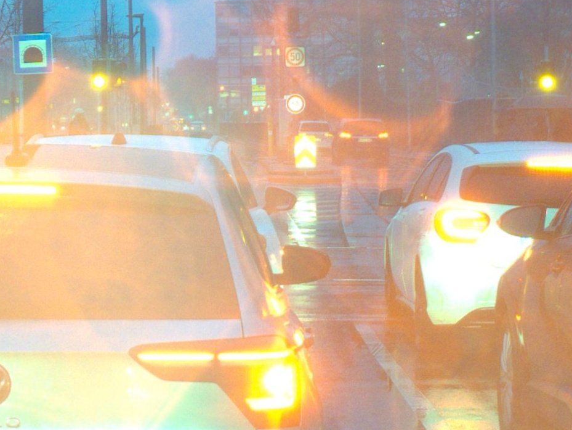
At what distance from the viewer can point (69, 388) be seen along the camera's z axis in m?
5.14

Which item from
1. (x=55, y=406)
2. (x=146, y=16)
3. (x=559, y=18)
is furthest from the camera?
(x=146, y=16)

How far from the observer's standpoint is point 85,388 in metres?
5.15

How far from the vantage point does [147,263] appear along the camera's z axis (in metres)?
5.18

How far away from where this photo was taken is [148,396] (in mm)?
5197

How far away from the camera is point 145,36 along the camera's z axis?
104 feet

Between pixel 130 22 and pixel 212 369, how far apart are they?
26823mm

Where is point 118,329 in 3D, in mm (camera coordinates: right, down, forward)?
(-413, 280, 5200)

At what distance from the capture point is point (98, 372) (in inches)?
203

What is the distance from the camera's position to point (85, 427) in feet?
16.9

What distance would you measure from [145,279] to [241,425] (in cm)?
43

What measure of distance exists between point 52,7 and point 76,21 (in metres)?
0.42

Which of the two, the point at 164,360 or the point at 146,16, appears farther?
the point at 146,16

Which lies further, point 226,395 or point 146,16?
point 146,16

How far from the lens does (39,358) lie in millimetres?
5156

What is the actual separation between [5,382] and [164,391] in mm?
389

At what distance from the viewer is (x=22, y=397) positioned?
202 inches

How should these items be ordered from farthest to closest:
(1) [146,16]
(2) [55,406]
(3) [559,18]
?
(1) [146,16] → (3) [559,18] → (2) [55,406]

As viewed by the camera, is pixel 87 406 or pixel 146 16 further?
pixel 146 16

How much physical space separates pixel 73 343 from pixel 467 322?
8794mm

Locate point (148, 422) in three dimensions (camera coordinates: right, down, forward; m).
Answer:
(-0.34, 0.50, 5.17)

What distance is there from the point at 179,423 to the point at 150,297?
312 millimetres

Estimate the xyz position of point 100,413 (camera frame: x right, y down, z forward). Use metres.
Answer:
(-0.45, 0.48, 5.16)
